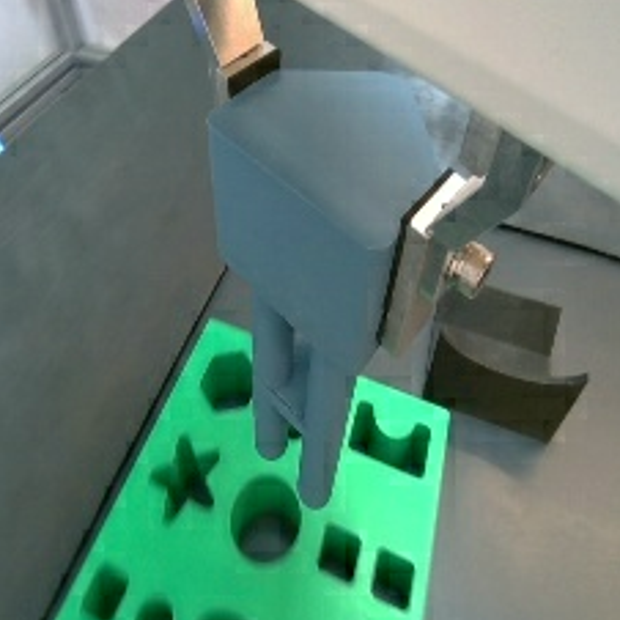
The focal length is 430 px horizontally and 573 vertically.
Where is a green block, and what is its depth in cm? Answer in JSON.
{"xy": [138, 541], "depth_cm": 31.3}
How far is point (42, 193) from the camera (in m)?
0.368
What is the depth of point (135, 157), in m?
0.448
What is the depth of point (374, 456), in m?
0.383
